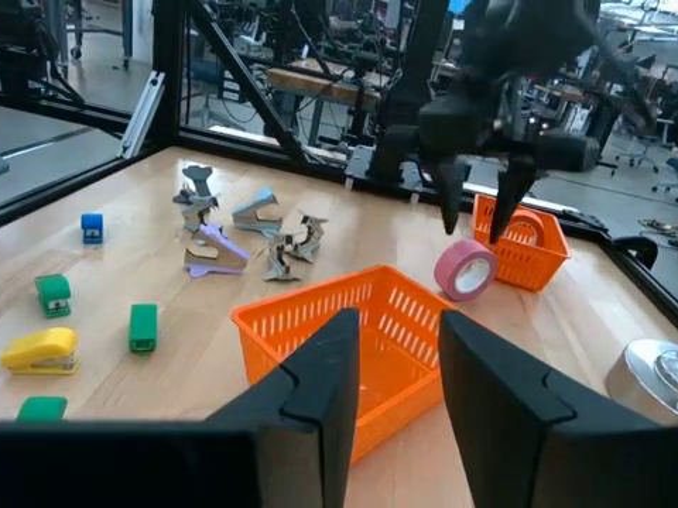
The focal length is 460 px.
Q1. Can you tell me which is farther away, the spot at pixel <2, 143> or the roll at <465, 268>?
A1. The spot at pixel <2, 143>

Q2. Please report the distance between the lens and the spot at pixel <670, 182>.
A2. 380.9 cm

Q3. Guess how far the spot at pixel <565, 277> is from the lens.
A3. 58.0 cm

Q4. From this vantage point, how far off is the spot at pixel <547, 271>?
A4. 50.9 cm

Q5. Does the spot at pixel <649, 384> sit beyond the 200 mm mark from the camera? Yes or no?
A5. Yes

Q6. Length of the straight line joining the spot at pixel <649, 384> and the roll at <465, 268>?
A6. 18.5 cm

